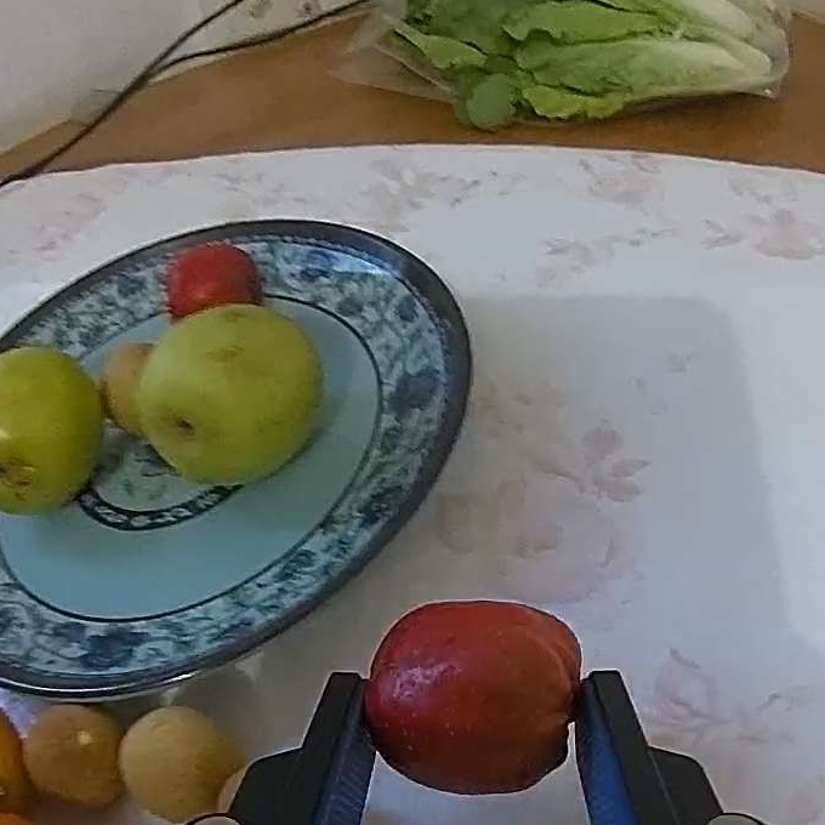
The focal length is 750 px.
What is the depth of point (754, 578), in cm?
16.3
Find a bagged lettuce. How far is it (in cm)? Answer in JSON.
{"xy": [535, 29], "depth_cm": 30.3}
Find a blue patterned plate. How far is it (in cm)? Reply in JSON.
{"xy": [158, 576], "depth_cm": 17.1}
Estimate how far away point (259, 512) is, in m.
0.181
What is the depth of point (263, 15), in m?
0.458
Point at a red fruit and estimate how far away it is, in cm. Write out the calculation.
Position in the image: (474, 686)
Endpoints: (365, 697), (573, 697)
Size in the image = 573 − 365 = 208 px
True size ≈ 3.1 cm
Distance = focal length × true size ÷ size in the image = 750 × 3.1 ÷ 208 = 11.2 cm
